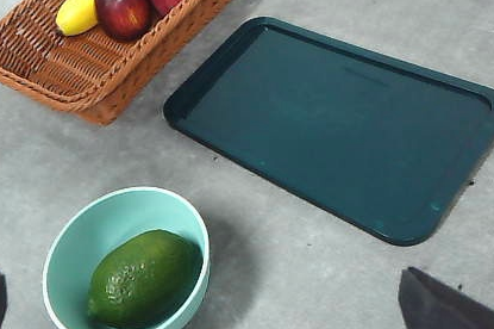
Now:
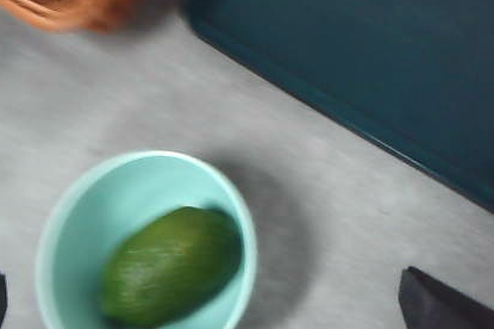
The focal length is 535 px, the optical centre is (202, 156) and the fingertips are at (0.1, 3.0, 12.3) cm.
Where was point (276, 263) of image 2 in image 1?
[228, 283]
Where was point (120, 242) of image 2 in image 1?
[107, 254]
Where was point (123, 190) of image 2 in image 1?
[113, 219]
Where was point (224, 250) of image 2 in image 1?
[187, 259]
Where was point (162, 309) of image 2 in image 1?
[136, 301]
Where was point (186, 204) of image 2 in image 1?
[160, 228]
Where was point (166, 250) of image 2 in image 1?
[143, 252]
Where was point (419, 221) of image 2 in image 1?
[334, 249]
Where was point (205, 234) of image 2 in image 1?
[174, 243]
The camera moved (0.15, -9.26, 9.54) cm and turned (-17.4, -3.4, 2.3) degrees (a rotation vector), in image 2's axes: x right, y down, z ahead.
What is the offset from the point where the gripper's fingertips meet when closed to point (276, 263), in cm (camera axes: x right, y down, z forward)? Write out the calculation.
Match in image 1: (228, 283)
Lens distortion: small
Corrected for the turn = (228, 283) rotated by (17.4, 3.4, -2.3) degrees = (261, 117)
Parallax in y = 117 - 263 = -146 px
Pixels from centre = 117 - 156 = -39 px
Depth = (focal length × move down - pixels from centre × move ahead) / parallax = (535 × (-9.26) - (-39) × 9.54) / (-146) = (-4954.1 - (-372.06)) / (-146) = -4582.04 / (-146) = 31.4 cm
Right of the camera = (x - centre x) × depth / focal length = (276 - 202) × 31.4 / 535 = 4.3 cm
Down from the camera = (y - centre y) × depth / focal length = (263 - 156) × 31.4 / 535 = 6.3 cm
Offset = (right, down, depth) - fingertips = (4.3, 6.3, 31.4) - (0.1, 3.0, 12.3) = (4.2, 3.3, 19.1) cm
If I closed now, would that point be between the fingertips? no
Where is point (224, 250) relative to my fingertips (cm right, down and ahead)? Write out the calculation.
Match in image 1: (187, 259)
Lens distortion: small
Corrected for the turn = (187, 259) rotated by (17.4, 3.4, -2.3) degrees = (220, 95)
Parallax in y = 95 - 250 = -155 px
Pixels from centre = 95 - 156 = -61 px
Depth = (focal length × move down - pixels from centre × move ahead) / parallax = (535 × (-9.26) - (-61) × 9.54) / (-155) = (-4954.1 - (-581.94)) / (-155) = -4372.16 / (-155) = 28.2 cm
Right of the camera = (x - centre x) × depth / focal length = (224 - 202) × 28.2 / 535 = 1.2 cm
Down from the camera = (y - centre y) × depth / focal length = (250 - 156) × 28.2 / 535 = 5.0 cm
Offset = (right, down, depth) - fingertips = (1.2, 5.0, 28.2) - (0.1, 3.0, 12.3) = (1.1, 2.0, 15.9) cm
If I closed now, would that point be between the fingertips? no
